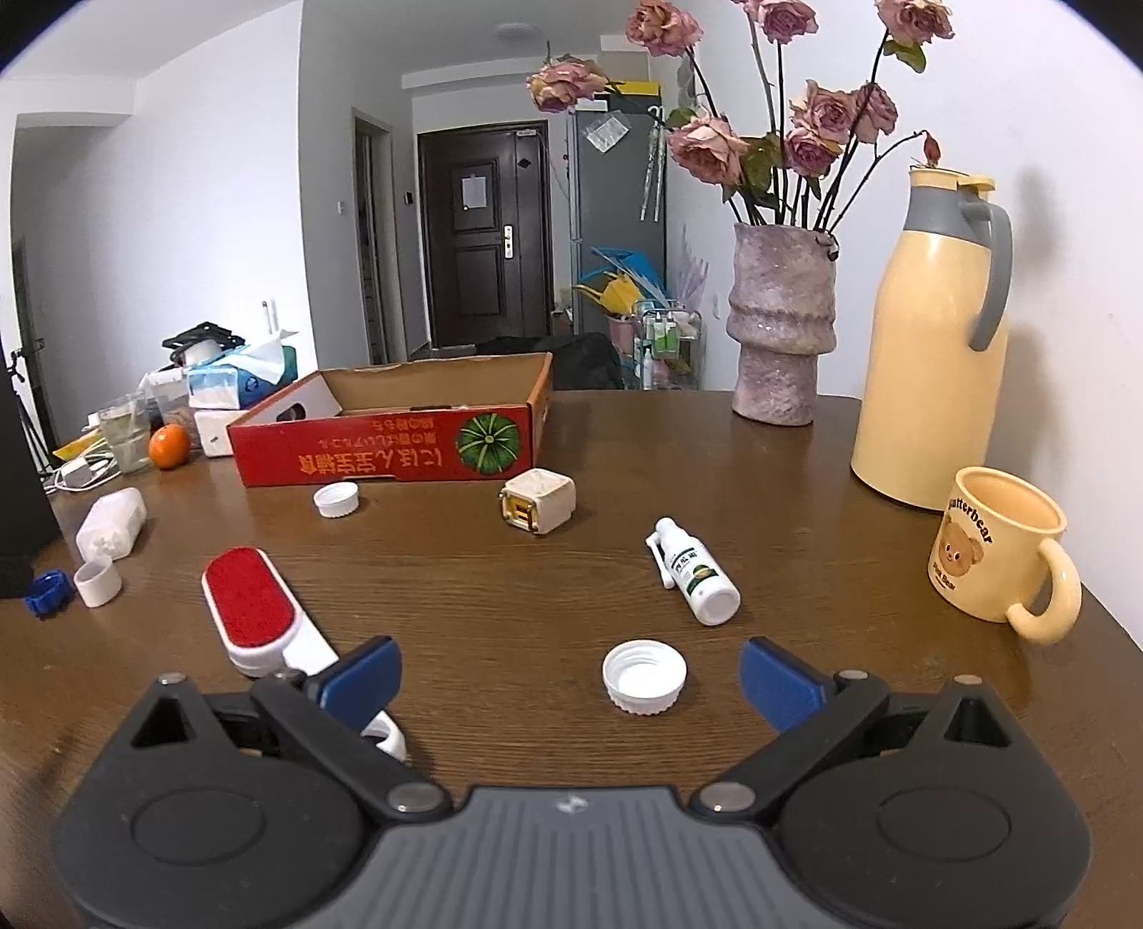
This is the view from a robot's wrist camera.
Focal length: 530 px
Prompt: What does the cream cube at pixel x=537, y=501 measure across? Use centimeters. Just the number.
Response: 5.7

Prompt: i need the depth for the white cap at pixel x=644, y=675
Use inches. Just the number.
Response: 10.2

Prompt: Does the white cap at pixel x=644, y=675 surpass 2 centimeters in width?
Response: yep

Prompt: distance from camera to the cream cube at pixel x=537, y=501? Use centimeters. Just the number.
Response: 38.5

